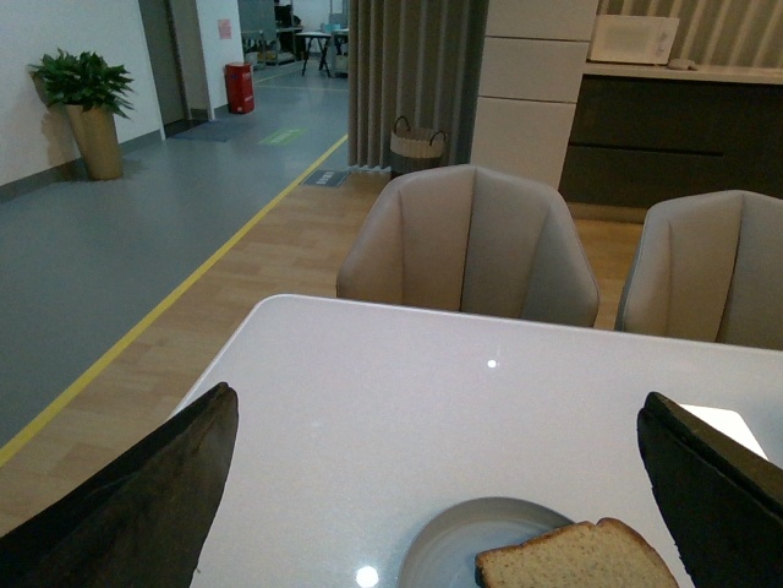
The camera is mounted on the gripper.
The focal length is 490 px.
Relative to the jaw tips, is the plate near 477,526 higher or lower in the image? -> lower
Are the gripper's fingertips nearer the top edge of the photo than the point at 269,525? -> yes
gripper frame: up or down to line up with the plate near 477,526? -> down
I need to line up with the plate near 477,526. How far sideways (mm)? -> 73 millimeters to the right
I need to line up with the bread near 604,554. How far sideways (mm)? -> 167 millimeters to the right
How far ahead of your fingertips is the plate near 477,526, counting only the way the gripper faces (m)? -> 0.212 meters
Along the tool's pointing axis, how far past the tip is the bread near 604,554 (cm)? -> 16.2 centimeters
